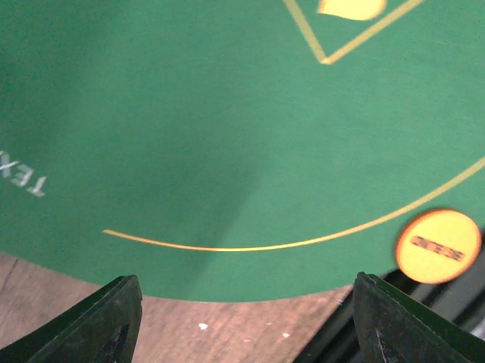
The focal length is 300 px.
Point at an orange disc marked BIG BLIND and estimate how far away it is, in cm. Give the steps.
Location: (438, 245)
Edge pixels: (408, 275), (467, 217)
Size in pixels = sqrt((467 - 408)^2 + (275 - 217)^2) = 83 px
True size: about 4.8 cm
Distance from the camera = focal length * true size / size in pixels = 300 * 4.8 / 83 = 17.3 cm
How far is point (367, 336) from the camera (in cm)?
8.2
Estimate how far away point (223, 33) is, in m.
0.137
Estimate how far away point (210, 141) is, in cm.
15.3
